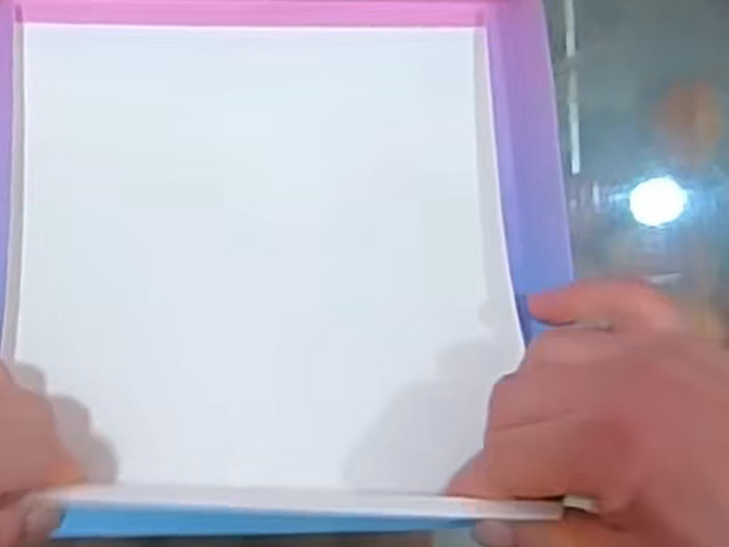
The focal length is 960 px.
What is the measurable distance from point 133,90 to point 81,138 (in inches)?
1.24

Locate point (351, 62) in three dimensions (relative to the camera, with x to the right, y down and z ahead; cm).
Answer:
(-0.6, -9.4, 42.9)

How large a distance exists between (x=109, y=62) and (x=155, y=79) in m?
0.02

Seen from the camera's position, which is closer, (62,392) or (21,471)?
(21,471)

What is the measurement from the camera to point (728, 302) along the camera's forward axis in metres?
0.76

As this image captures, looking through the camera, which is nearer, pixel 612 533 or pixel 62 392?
pixel 612 533

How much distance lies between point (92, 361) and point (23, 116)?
10.7 centimetres

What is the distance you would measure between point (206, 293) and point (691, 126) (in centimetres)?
49.8

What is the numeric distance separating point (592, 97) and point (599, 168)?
0.187ft

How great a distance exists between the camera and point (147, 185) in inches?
16.25

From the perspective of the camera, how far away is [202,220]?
42.1 cm

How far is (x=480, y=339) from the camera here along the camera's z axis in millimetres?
404

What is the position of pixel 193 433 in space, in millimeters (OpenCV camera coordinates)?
(-76, 71, 418)

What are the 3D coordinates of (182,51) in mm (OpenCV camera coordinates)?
(-81, -98, 417)

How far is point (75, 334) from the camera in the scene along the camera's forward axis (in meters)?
0.40

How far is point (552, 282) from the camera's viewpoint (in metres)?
0.39

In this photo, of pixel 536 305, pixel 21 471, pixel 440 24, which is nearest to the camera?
pixel 21 471

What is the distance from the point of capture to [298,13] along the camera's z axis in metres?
0.43

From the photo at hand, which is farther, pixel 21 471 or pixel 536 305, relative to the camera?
pixel 536 305

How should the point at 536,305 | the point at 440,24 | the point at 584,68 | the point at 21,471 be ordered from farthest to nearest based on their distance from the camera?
the point at 584,68 > the point at 440,24 > the point at 536,305 > the point at 21,471

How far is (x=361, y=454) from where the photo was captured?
1.291ft

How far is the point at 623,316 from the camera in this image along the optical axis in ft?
1.19

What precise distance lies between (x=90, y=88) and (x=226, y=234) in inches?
3.39
